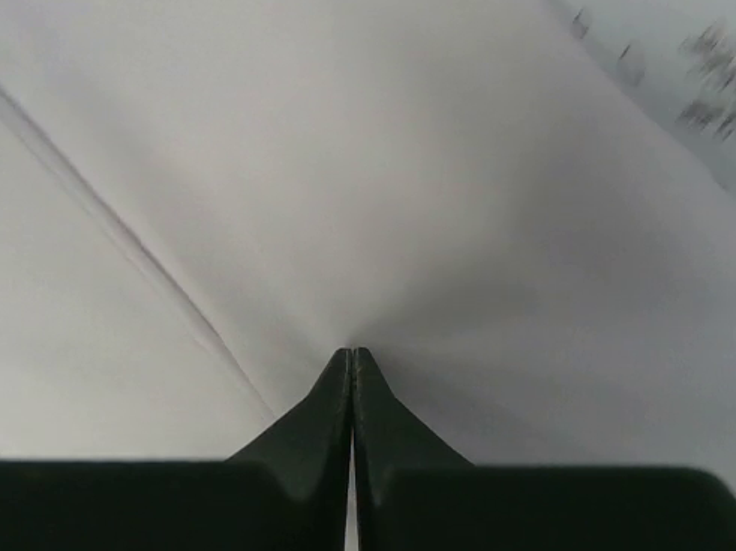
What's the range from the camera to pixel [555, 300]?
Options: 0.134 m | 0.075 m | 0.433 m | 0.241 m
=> 0.134 m
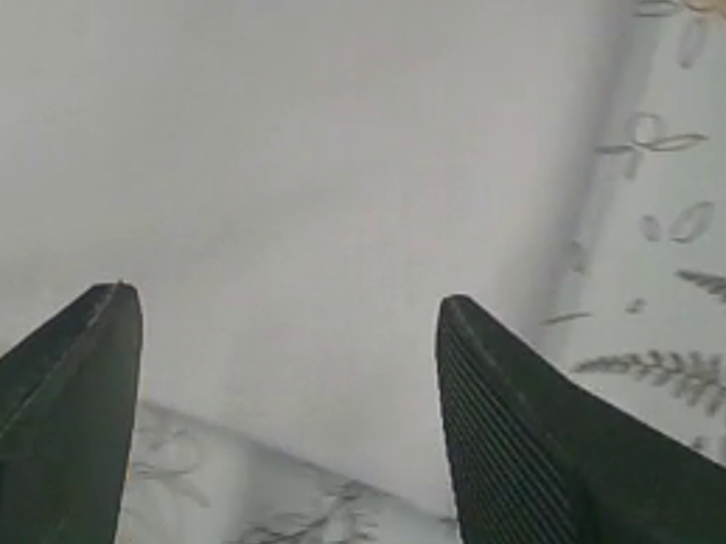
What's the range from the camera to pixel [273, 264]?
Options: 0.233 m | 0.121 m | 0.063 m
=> 0.233 m
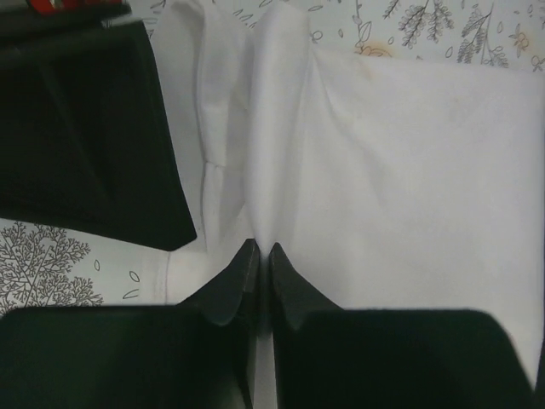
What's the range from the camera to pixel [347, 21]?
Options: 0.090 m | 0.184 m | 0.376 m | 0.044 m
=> 0.184 m
